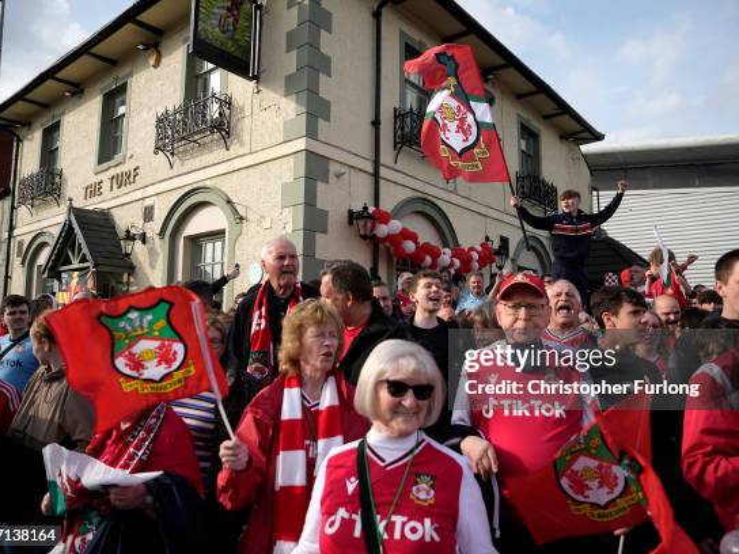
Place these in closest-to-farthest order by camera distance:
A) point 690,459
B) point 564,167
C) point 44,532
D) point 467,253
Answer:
point 690,459
point 44,532
point 467,253
point 564,167

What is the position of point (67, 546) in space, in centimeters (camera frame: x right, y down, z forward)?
(-132, 117, 237)

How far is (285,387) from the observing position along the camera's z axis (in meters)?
2.56

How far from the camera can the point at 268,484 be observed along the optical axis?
238 centimetres

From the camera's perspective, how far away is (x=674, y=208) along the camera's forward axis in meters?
20.3

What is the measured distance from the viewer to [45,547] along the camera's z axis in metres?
3.16

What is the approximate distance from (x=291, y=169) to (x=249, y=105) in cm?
169

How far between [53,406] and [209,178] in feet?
23.9

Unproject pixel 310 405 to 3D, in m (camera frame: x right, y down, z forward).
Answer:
(-0.28, 0.60, 2.55)

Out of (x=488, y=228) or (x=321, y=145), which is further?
(x=488, y=228)

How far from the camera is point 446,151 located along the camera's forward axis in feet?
23.0

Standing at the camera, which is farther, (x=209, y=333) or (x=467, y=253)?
(x=467, y=253)

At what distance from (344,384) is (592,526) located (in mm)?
1217

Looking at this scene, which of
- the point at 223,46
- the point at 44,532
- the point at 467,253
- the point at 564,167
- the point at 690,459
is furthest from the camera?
the point at 564,167

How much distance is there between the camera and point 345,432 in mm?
2472

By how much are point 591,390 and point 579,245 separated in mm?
4181

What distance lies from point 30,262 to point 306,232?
31.5ft

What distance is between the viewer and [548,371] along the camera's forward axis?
265 cm

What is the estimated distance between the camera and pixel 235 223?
942 centimetres

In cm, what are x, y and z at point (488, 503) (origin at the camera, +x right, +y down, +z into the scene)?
(53, 100, 240)

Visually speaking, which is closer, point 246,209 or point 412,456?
point 412,456

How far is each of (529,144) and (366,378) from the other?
45.7 feet

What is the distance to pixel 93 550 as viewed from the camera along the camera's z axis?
87.1 inches
